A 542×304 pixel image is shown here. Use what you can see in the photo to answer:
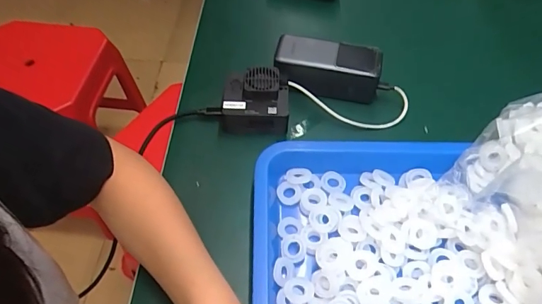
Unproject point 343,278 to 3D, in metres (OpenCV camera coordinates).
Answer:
(0.065, 0.114, 0.374)

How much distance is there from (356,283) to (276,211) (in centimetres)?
10.8

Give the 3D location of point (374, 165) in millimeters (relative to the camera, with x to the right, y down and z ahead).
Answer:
(113, 14, 454)

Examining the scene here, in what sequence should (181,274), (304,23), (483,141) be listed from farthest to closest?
1. (304,23)
2. (483,141)
3. (181,274)

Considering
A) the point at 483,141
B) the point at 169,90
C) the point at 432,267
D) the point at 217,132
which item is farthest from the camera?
the point at 169,90

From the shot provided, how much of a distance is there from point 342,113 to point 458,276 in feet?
0.712

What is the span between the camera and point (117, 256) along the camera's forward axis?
1.120m

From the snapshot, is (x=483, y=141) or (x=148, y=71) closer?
(x=483, y=141)

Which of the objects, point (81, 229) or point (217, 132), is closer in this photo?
point (217, 132)

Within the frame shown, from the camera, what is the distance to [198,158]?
1.546 feet

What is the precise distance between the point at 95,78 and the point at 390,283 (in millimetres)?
937

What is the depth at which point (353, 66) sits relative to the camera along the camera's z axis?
1.611 ft

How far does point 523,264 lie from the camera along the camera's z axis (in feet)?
1.199

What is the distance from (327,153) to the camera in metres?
0.444

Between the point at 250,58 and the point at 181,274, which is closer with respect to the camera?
the point at 181,274

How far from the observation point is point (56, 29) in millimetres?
1036

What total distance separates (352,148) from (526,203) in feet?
0.562

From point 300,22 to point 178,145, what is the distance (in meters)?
0.297

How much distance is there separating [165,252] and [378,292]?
0.610 ft

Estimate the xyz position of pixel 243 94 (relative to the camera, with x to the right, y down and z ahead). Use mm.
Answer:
(-31, -66, 476)

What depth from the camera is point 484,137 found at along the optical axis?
0.436 meters

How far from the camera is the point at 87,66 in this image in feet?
3.473

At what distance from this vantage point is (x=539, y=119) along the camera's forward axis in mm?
398
